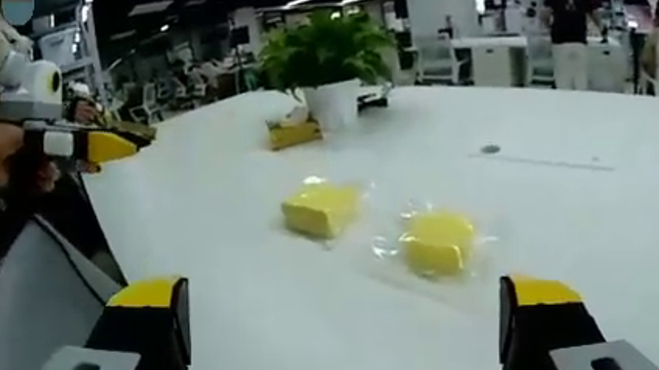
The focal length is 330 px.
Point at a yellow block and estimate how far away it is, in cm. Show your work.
Pixel: (319, 212)
Endpoints: (283, 210), (356, 210)
Size in pixels = 356 - 283 = 73 px
Physical size ≈ 10.1 cm
Distance from the camera = focal length × physical size / size in pixels = 330 × 10.1 / 73 = 45.7 cm
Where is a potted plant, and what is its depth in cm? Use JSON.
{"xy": [327, 56], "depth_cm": 78.0}
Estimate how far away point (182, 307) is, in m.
0.089
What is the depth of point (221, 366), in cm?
23.3
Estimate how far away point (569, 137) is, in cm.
57.7
